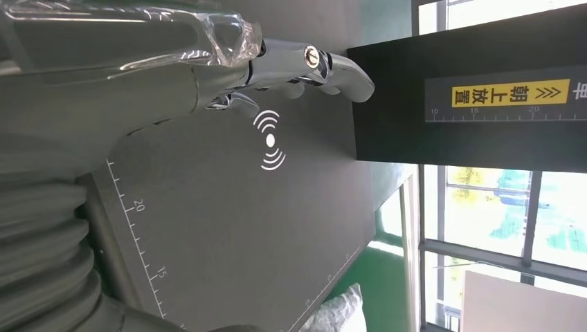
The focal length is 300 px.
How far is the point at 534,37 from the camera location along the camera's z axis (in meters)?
0.267

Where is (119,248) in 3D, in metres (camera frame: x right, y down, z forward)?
(-0.104, 0.047, 0.175)

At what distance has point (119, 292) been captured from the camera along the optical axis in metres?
0.180

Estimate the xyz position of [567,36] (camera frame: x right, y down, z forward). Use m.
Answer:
(0.235, -0.114, 0.255)

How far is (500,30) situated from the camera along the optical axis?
28.1 cm

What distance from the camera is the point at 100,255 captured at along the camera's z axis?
0.568 ft

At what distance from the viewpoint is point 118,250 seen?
0.176 m

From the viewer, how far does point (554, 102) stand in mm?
271

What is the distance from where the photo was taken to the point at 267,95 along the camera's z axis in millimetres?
272

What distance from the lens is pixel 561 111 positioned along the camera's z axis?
0.269m

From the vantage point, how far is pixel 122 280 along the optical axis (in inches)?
7.07

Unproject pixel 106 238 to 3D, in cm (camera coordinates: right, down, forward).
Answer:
(-10.9, 4.0, 17.1)
